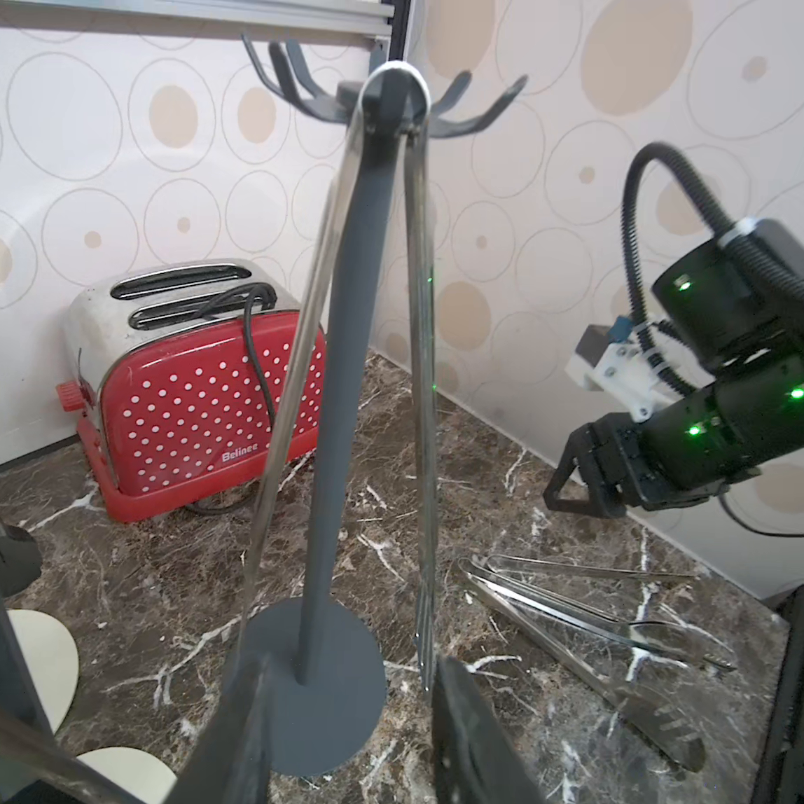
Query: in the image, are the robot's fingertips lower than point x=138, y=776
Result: No
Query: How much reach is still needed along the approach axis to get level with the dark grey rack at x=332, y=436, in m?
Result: 0.146
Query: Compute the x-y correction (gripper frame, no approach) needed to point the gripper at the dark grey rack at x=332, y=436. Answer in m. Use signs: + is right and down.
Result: -0.009, 0.027
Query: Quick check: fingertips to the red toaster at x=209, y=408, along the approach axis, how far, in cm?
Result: 36.5
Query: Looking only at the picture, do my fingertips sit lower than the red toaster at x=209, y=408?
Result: Yes
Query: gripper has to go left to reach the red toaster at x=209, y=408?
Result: Yes
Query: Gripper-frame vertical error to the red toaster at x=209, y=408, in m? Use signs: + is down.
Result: 0.117
